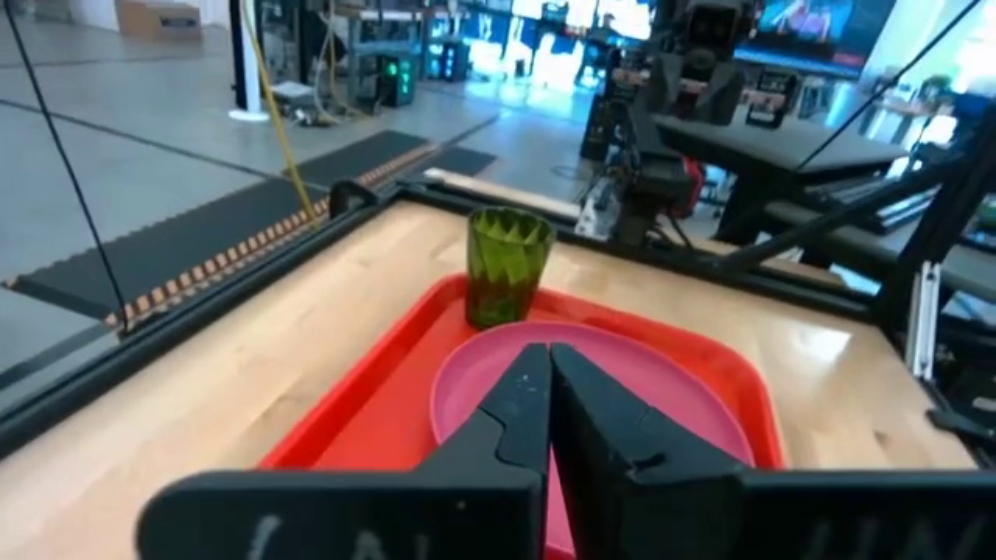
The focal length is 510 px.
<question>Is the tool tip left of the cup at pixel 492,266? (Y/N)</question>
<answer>N.</answer>
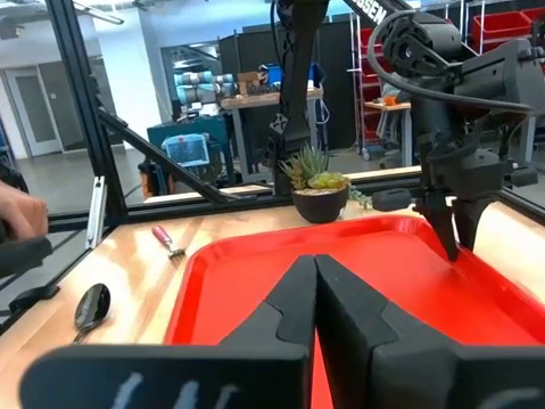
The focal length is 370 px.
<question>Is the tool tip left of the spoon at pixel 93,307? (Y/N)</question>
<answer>N.</answer>
